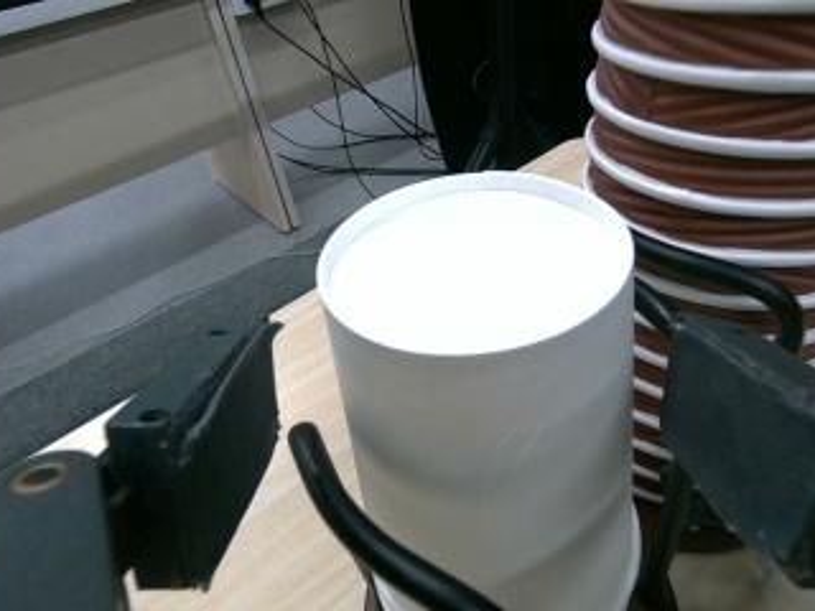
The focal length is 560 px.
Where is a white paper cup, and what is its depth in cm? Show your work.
Location: (474, 268)
Edge pixels: (341, 394), (629, 389)
Span in pixels = √((629 - 341)² + (394 - 389)²) = 288 px
Real span ≈ 4.8 cm
Distance = focal length × real span / span in pixels = 560 × 4.8 / 288 = 9.3 cm
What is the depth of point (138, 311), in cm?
143.0
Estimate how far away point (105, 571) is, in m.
0.050
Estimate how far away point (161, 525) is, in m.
0.069
